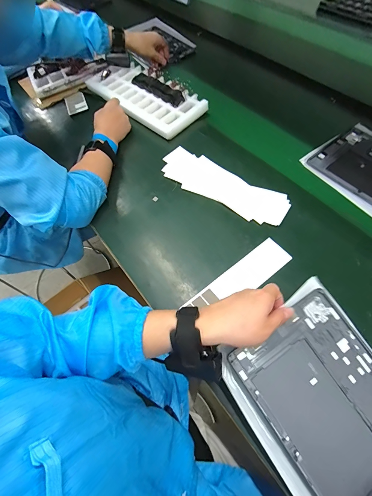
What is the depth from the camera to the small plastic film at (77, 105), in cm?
77.8
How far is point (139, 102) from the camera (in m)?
0.714
